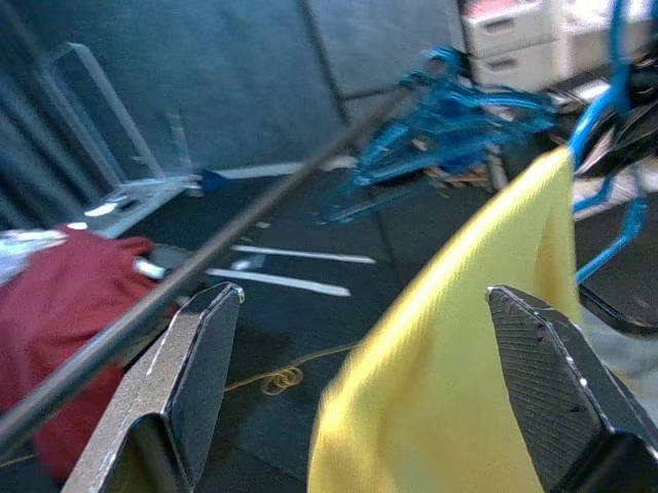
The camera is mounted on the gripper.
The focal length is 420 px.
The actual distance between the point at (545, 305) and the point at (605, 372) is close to 1.9 cm.
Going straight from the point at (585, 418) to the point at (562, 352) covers 1.2 cm.
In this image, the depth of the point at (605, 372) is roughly 7.3 cm.
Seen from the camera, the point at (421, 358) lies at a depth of 11.8 cm.
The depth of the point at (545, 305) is 9.0 cm.
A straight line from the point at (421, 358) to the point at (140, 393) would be 7.5 cm long.
